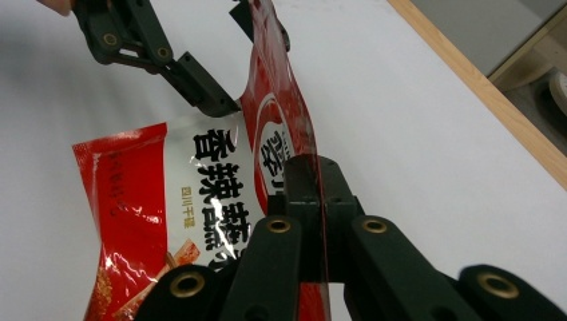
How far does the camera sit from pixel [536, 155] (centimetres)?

About 35.2cm.

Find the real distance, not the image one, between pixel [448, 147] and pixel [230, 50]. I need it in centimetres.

About 24.9cm.

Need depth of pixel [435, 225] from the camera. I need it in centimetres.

About 24.5cm.

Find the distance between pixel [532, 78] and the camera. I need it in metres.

About 1.491m.

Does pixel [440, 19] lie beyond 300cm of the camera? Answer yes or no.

No.

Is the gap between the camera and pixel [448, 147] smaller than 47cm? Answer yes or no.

Yes.

